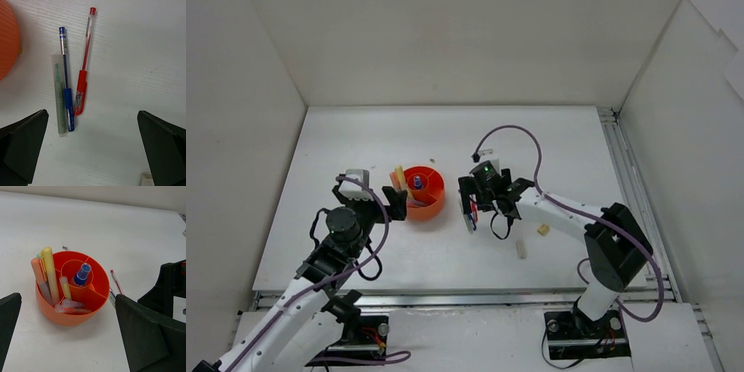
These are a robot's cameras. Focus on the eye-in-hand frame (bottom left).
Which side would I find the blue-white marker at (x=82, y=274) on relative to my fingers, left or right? right
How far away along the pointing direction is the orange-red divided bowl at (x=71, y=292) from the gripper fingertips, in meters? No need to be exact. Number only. 0.08
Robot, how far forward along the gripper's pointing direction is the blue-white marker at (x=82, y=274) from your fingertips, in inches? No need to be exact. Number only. 3
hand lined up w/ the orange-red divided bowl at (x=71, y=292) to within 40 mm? No
